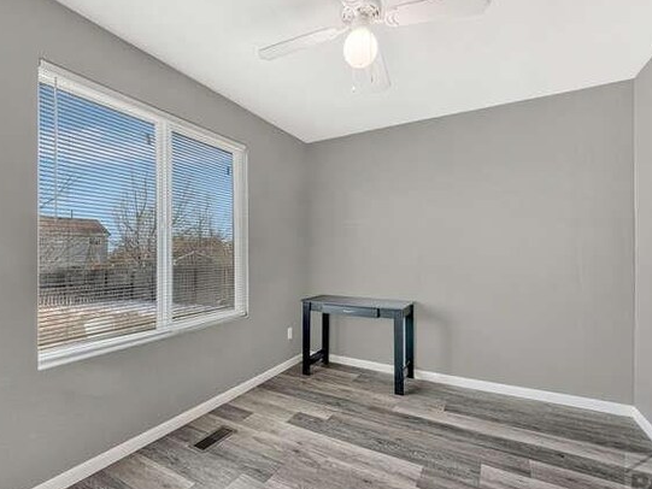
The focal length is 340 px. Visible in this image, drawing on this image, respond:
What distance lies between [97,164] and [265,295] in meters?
1.82

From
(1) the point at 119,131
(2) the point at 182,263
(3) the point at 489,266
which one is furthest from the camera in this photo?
(3) the point at 489,266

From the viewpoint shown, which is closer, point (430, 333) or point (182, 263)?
point (182, 263)

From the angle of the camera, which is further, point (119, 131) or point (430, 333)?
point (430, 333)

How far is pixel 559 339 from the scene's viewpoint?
279cm

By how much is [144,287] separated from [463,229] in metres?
2.68

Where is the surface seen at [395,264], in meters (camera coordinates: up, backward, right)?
(-0.20, -3.45, 0.70)

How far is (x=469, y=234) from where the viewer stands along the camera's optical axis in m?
3.12

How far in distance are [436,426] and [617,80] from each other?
113 inches

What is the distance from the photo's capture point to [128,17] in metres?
1.83

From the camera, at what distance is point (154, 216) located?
2273 mm

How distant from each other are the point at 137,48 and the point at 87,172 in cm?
88

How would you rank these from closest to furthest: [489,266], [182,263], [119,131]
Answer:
[119,131] → [182,263] → [489,266]

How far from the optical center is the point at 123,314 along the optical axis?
209 centimetres

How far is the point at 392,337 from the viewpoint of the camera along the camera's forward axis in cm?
344

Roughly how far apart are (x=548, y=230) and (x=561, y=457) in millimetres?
1624

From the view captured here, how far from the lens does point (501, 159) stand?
3003 mm

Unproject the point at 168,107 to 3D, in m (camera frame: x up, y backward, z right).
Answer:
(0.96, -2.32, -1.11)

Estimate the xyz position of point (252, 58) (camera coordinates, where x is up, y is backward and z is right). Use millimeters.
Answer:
(1241, -2233, -494)

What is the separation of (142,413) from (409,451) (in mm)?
1704

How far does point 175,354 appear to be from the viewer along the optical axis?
7.71ft

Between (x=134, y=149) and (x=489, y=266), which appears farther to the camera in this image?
(x=489, y=266)

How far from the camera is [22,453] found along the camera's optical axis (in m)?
1.57
